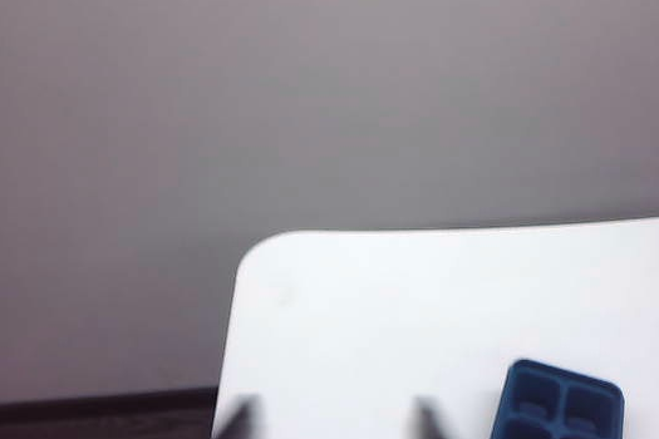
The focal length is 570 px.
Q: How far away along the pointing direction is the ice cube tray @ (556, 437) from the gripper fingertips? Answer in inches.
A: It's 5.4 inches.
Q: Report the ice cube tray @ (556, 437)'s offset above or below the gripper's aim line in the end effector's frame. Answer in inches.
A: Shift 7.1 inches down.
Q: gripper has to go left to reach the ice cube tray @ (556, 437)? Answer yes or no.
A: No
